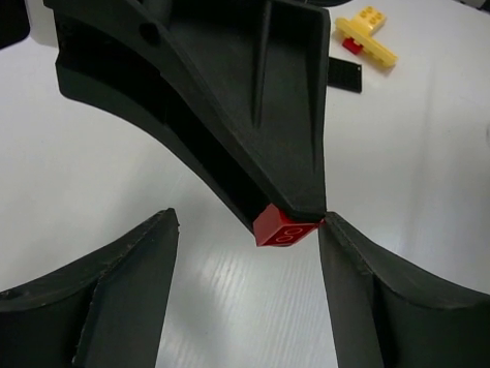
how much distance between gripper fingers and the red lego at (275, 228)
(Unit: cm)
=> 1.7
